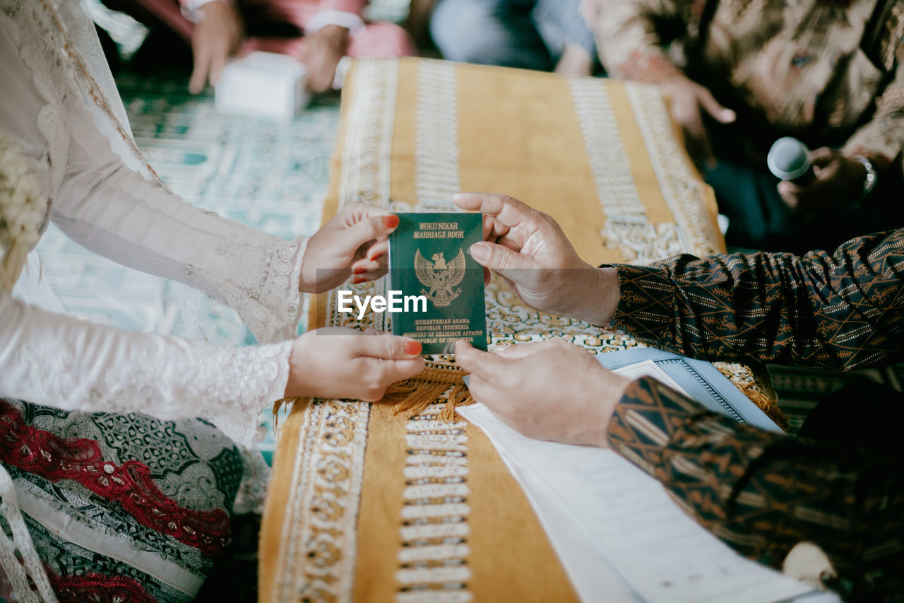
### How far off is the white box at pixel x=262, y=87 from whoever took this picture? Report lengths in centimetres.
111.6 cm

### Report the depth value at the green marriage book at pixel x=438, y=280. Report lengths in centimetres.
50.2 cm

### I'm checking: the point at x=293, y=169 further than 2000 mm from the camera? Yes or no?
no

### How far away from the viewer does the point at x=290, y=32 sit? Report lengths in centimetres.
120.7 cm

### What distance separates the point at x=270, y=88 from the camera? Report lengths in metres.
1.112 m

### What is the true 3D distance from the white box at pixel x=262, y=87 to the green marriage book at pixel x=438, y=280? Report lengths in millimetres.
802 mm

